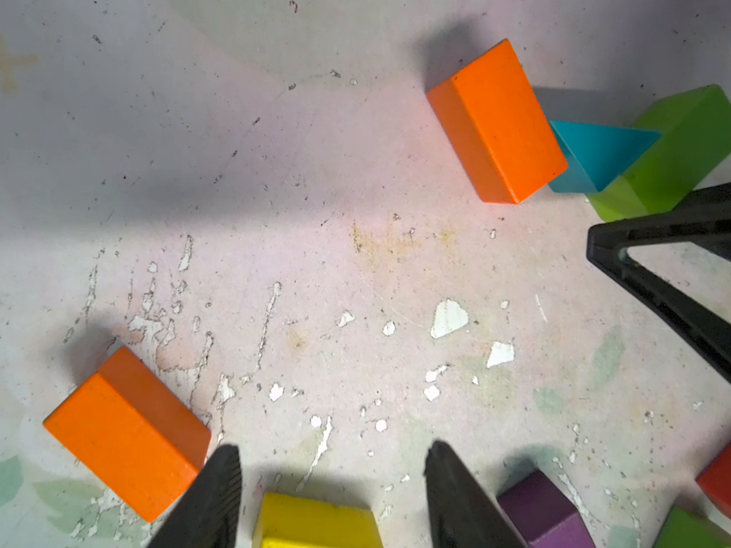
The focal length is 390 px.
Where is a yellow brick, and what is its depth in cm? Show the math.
Pixel: (317, 524)
Endpoints: (257, 522), (375, 522)
Span in the image = 375 − 257 = 118 px
Actual span ≈ 6.0 cm
Depth = focal length × actual span ÷ span in the image = 390 × 6.0 ÷ 118 = 19.8 cm
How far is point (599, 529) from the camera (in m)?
0.226
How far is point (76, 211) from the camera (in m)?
0.176
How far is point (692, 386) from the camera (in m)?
0.226
